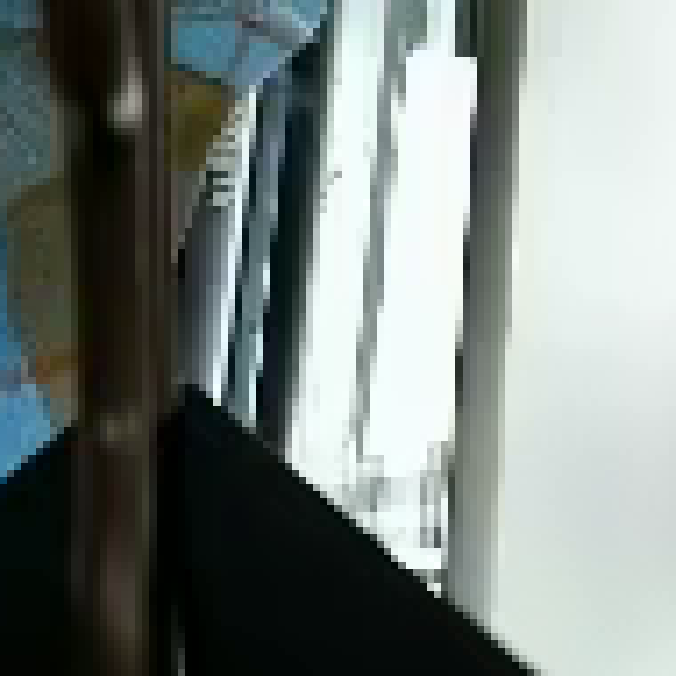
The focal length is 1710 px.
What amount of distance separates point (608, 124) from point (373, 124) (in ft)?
0.19

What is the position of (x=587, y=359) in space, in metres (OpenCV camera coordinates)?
(0.051, 0.004, 0.368)

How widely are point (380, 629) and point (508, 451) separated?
23.9 centimetres

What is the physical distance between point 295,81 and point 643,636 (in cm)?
13.2

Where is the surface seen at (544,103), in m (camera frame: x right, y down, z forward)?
(0.044, -0.051, 0.377)

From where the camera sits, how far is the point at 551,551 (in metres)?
0.35

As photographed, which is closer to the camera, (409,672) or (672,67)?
(409,672)

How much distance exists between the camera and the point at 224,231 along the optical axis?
0.33 meters

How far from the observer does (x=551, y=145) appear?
375 mm

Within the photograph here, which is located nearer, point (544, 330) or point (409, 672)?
point (409, 672)

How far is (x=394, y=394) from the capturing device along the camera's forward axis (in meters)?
0.35

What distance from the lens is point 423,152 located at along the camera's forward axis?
1.183 ft

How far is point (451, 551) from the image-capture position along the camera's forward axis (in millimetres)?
344

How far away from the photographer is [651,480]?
0.37 m

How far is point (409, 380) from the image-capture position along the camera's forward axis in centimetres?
34.8

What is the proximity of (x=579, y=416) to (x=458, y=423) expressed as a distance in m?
0.03

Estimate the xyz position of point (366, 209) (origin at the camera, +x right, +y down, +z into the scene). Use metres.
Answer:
(0.006, -0.026, 0.352)

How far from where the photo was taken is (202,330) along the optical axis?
32.4 cm

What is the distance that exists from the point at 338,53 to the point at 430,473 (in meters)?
0.09

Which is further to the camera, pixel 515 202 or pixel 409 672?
pixel 515 202

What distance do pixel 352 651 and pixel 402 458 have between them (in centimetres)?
22.8
